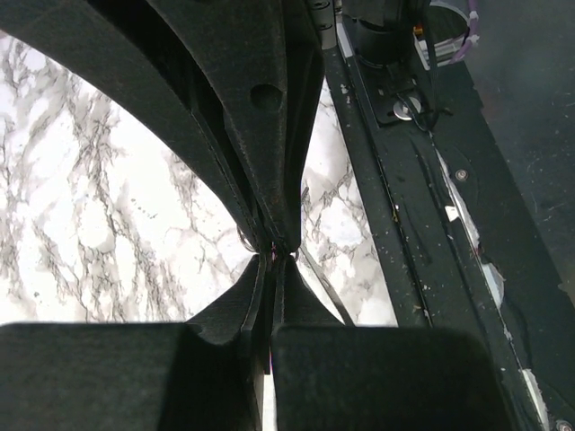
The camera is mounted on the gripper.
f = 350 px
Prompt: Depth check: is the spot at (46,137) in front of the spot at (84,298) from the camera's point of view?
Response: no

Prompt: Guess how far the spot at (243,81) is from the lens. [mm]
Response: 77

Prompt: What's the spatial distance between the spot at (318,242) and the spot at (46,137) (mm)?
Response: 432

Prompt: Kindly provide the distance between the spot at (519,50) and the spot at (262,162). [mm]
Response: 435

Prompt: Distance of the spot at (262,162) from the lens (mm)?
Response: 103

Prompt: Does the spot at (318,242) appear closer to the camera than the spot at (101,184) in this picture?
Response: yes

